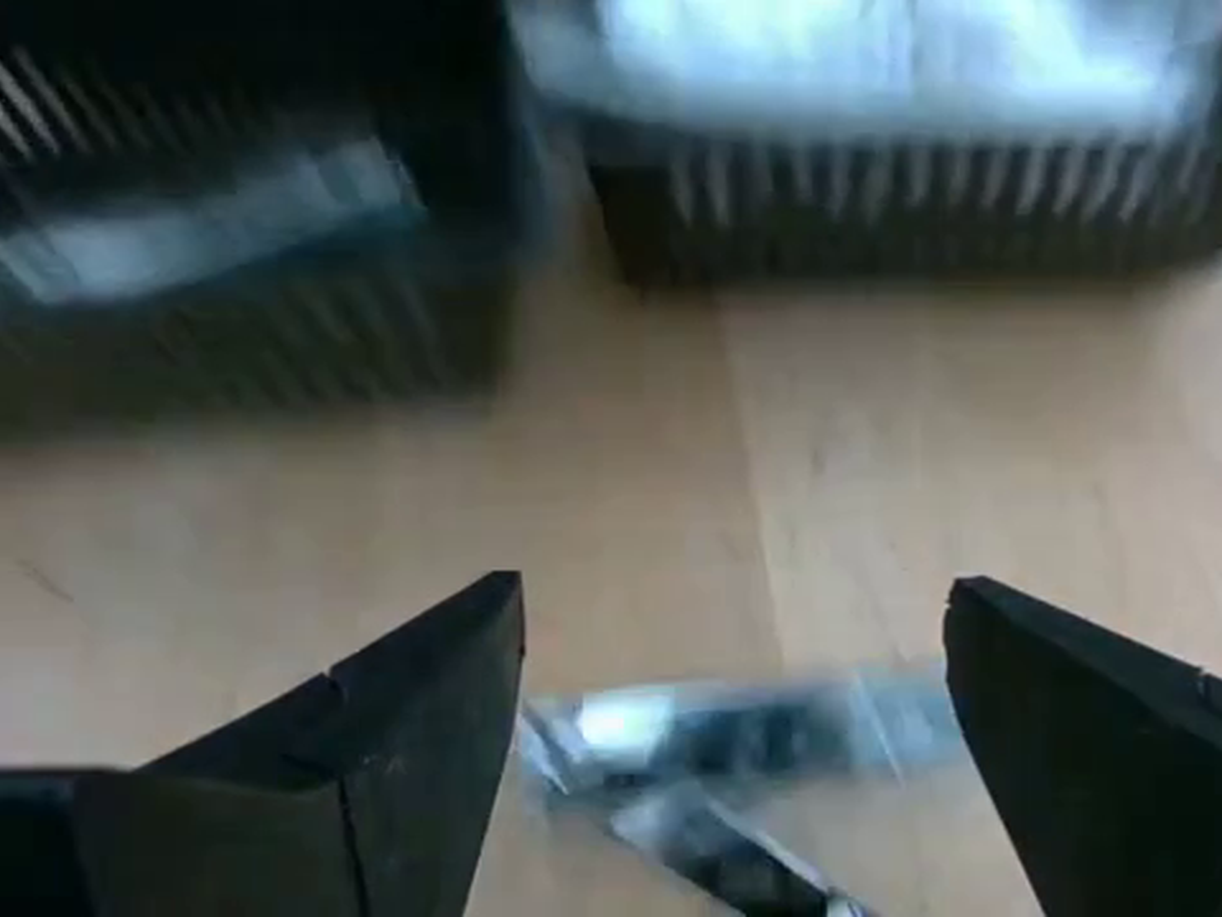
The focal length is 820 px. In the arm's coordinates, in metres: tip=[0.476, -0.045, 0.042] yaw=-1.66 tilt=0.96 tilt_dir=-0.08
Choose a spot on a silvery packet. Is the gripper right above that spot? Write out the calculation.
Silvery packet: pixel (724, 737)
Where the gripper would land: (711, 692)
Offset right in the image ≈ 0.002 m
Offset up in the image ≈ -0.007 m
Image right, in the arm's axes = (cos(yaw), sin(yaw)) = (cos(-1.66), sin(-1.66)) = (-0.089, -0.996)
Image up, in the arm's axes = (-sin(yaw), cos(yaw)) = (0.996, -0.089)
Move = offset right × image right + offset up × image up = 0.002 × (-0.089, -0.996) + (-0.007) × (0.996, -0.089) = (-0.007, -0.001) m
Target = tip + move = (0.476, -0.045) + (-0.007, -0.001) = (0.469, -0.046) m
Distance to move = √((-0.007)² + (-0.001)²) = 0.007 m
Lined up (within 0.02 m)? 0.007 < 0.02, so yes
